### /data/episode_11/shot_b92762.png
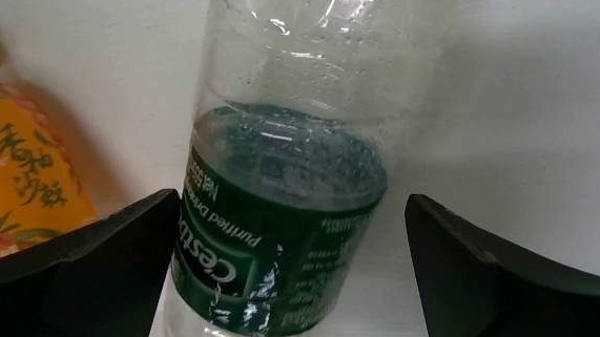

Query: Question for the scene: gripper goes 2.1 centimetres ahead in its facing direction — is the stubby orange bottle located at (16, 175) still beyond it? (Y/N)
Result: N
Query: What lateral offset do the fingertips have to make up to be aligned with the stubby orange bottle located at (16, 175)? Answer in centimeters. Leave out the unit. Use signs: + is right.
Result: -10.3
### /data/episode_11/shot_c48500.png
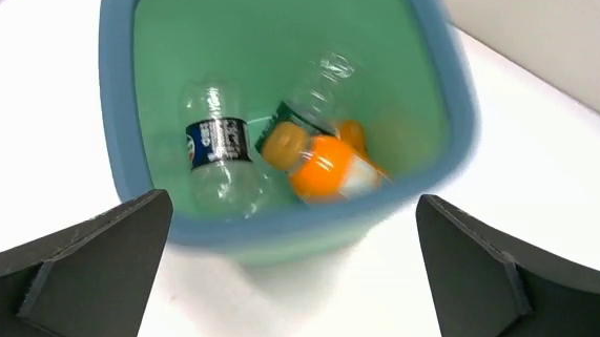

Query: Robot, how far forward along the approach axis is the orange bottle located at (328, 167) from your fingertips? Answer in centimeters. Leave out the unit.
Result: 16.2
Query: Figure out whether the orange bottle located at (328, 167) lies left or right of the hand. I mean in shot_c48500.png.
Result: right
